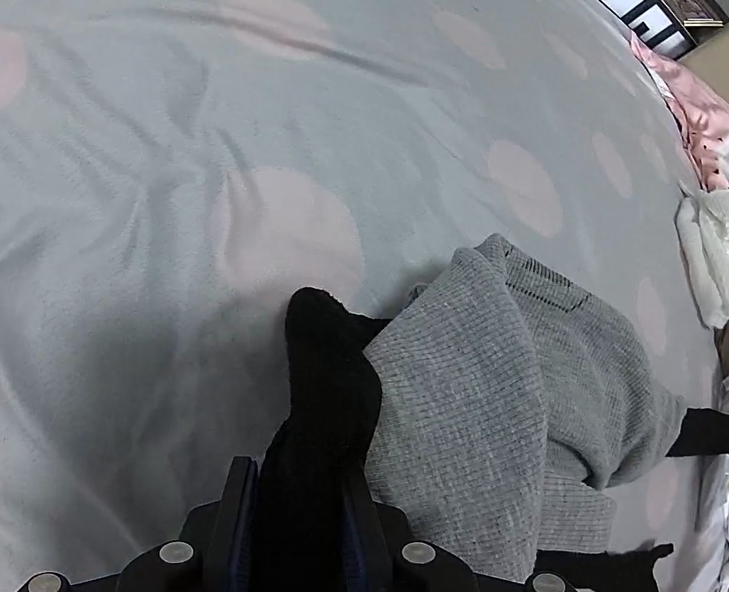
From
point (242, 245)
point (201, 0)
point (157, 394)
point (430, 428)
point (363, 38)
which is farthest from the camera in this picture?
point (363, 38)

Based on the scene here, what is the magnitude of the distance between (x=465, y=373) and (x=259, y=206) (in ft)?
0.346

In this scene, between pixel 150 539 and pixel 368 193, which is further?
pixel 368 193

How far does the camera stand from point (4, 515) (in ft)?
0.314

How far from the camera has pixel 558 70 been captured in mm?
379

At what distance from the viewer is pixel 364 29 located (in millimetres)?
248

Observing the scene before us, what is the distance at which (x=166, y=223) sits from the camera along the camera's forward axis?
154 millimetres

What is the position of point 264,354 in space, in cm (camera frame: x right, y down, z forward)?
(-3.7, 2.1, 15.9)

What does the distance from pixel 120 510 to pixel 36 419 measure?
0.043m

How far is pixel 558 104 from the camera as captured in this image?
13.63 inches

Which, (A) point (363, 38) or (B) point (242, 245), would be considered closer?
(B) point (242, 245)

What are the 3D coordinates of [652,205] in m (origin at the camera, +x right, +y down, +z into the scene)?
(0.314, -0.109, 0.399)

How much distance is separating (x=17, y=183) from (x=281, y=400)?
0.136 meters

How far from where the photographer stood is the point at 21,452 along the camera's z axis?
0.106 m

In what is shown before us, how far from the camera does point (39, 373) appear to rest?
11.7 centimetres

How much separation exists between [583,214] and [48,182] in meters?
0.331

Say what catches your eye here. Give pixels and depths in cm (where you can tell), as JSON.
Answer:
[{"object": "black knit garment", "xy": [321, 401], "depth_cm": 10.5}, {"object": "dotted bedsheet", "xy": [45, 174], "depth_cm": 13.5}, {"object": "grey waffle-textured garment", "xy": [505, 387]}]

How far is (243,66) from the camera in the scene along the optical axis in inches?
7.66
